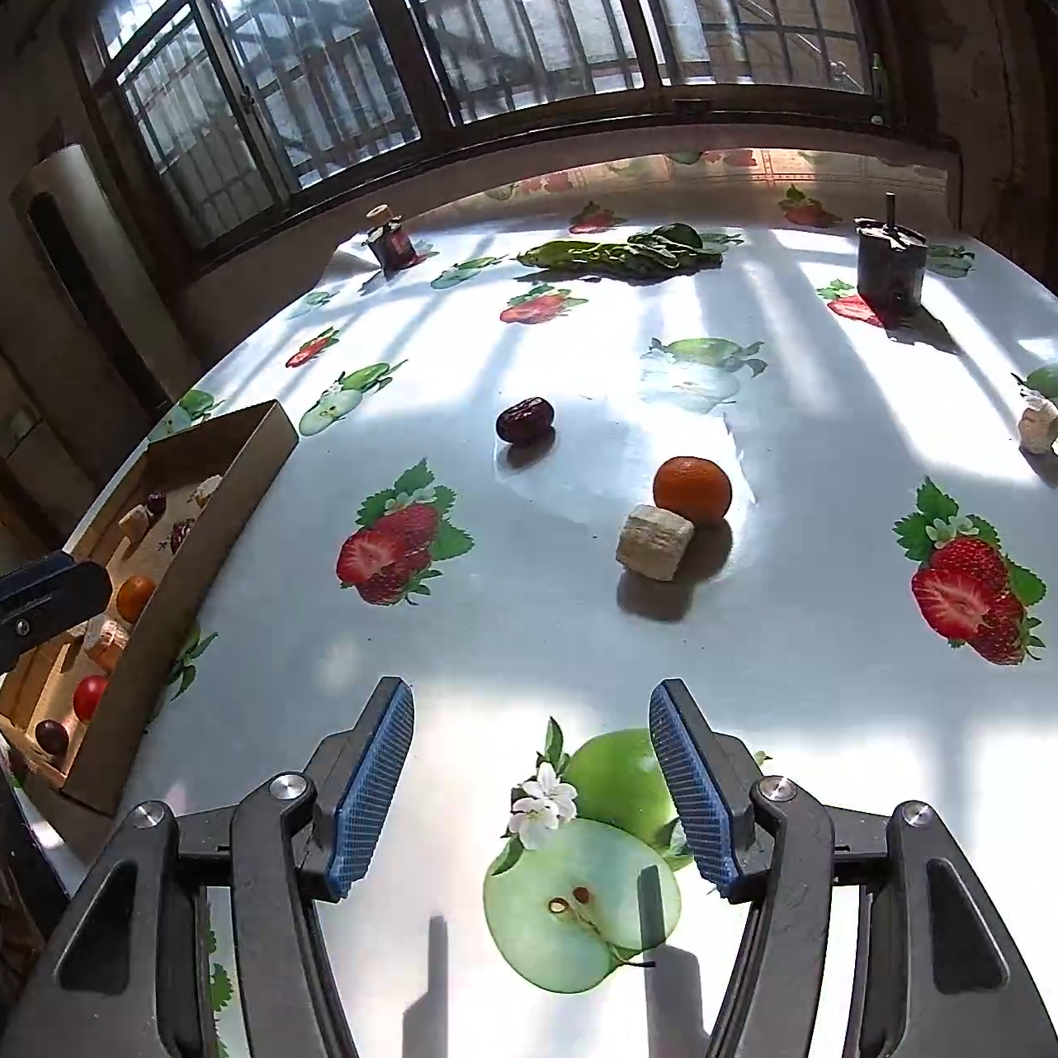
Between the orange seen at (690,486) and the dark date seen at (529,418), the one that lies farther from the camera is the dark date.
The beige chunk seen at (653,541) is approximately 24 millimeters in width.
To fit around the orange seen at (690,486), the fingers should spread 31 millimeters.
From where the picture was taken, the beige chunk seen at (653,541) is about 178 millimeters away.
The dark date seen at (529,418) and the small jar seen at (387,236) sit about 540 millimeters from each other.
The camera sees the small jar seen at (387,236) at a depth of 587 millimeters.
